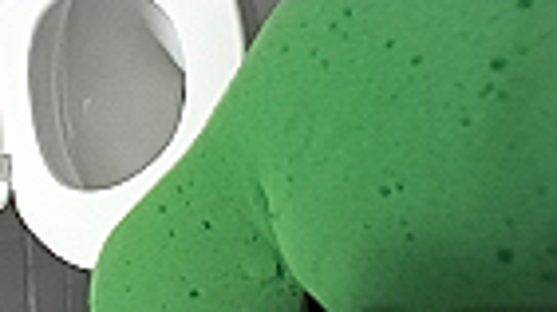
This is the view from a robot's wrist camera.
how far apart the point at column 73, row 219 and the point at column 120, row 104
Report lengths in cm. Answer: 21.8 centimeters
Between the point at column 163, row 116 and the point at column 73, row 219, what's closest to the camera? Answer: the point at column 73, row 219
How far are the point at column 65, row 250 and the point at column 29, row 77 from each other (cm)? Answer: 22.3 centimeters
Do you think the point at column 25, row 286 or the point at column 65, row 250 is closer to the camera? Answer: the point at column 65, row 250
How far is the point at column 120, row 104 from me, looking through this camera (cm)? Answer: 54.2 centimeters
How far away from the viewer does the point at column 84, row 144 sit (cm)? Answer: 50.5 centimeters
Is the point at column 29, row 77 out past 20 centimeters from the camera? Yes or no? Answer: yes
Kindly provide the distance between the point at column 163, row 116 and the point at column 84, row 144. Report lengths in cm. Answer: 12.9 centimeters
